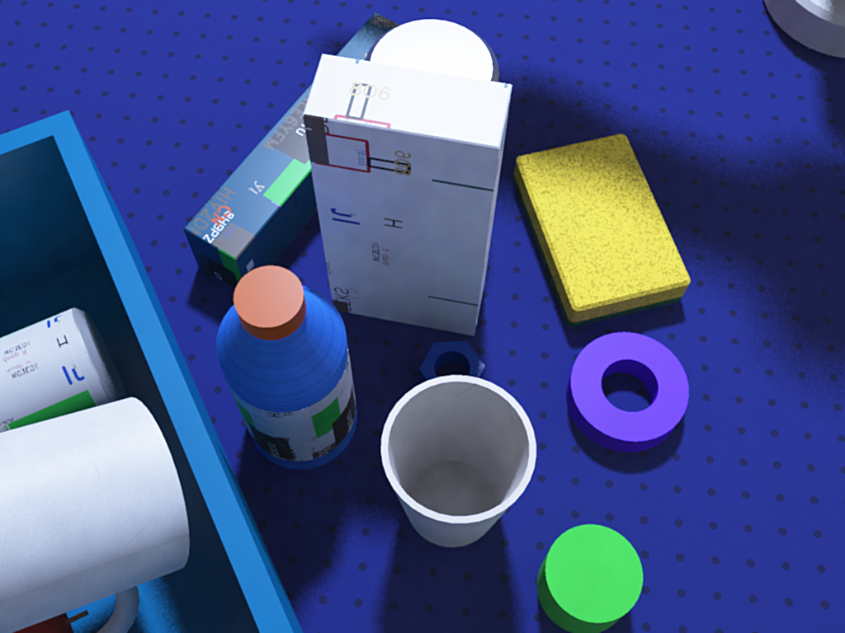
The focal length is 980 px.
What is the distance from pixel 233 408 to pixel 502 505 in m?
0.188

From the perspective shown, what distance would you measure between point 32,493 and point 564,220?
0.340m

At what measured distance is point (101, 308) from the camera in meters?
0.579

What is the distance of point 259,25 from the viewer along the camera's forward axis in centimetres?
68.2

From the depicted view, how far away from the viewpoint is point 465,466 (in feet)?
1.760

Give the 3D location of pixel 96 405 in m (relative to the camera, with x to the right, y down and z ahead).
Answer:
(-0.168, 0.046, 0.501)

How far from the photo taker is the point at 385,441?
0.451 metres

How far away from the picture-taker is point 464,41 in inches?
21.04

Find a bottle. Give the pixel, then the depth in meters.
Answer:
(288, 368), 0.438 meters

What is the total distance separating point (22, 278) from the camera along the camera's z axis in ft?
1.887

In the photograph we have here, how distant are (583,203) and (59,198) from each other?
30.1 centimetres

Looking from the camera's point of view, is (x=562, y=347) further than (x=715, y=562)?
Yes

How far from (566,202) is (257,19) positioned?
26.4 cm

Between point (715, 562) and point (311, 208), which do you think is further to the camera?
point (311, 208)

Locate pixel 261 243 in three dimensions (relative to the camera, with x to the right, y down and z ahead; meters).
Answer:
(-0.094, -0.042, 0.566)

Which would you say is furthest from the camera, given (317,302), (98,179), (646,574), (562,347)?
(562,347)

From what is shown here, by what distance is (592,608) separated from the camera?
18.54 inches

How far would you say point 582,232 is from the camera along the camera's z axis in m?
0.581
